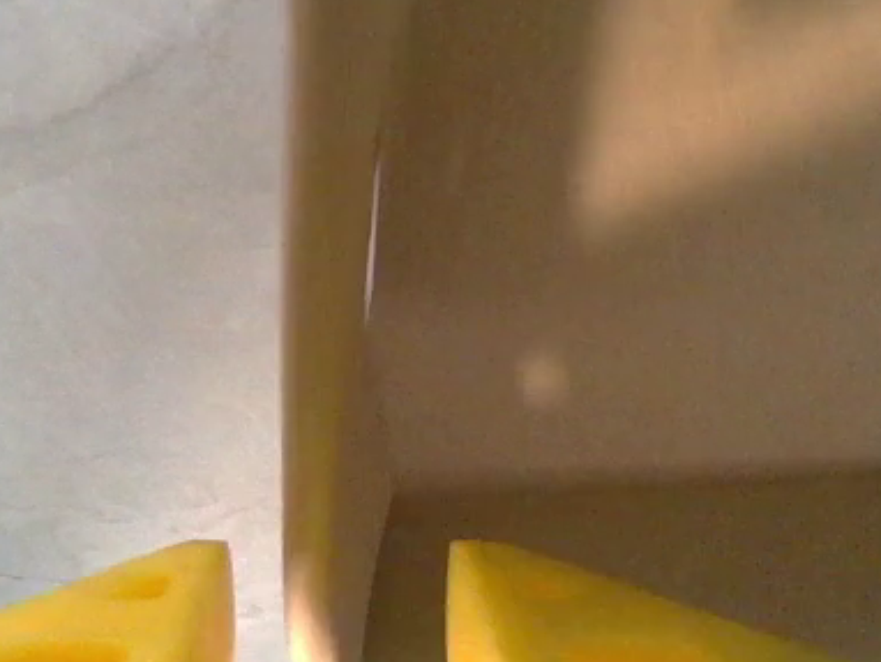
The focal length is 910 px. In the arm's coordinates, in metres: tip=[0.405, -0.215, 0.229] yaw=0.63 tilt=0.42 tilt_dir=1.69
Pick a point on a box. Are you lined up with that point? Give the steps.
Box: at (688, 162)
Where the gripper would land: (200, 300)
Error right in the picture ≈ 0.111 m
Error up in the picture ≈ 0.044 m
Picture right, in the arm's axes = (cos(yaw), sin(yaw)) = (cos(0.63), sin(0.63)) = (0.808, 0.589)
Picture up, in the arm's axes = (-sin(yaw), cos(yaw)) = (-0.589, 0.808)
Move = error right × picture right + error up × picture up = 0.111 × (0.808, 0.589) + 0.044 × (-0.589, 0.808) = (0.064, 0.101) m
New position = tip + move = (0.405, -0.215) + (0.064, 0.101) = (0.469, -0.114) m
Length of the move = √(0.064² + 0.101²) = 0.120 m
Lined up (within 0.02 m)? 0.120 ≥ 0.02, so no
